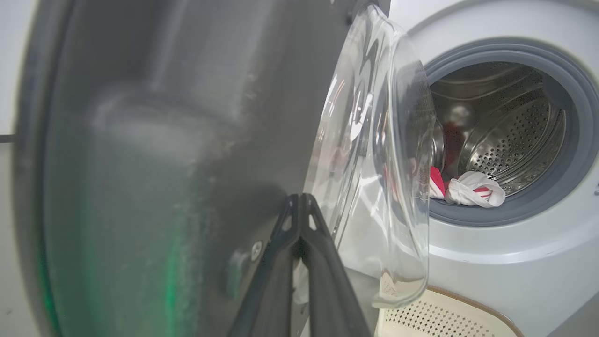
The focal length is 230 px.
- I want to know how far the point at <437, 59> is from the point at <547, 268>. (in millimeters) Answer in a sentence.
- Measured point to point, the point at <437, 59> and the point at <547, 268> are 429 millimeters apart.
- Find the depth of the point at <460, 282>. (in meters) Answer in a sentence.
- The z-distance from the camera to the point at <460, 282> is 0.483 meters.
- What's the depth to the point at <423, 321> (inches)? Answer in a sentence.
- The point at <423, 321> lies at roughly 20.8 inches from the camera.
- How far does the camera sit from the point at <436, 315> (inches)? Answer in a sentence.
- Seen from the camera, the point at <436, 315> lies at a depth of 20.2 inches.
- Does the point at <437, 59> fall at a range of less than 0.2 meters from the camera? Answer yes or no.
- no
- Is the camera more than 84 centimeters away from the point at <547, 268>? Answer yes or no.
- no
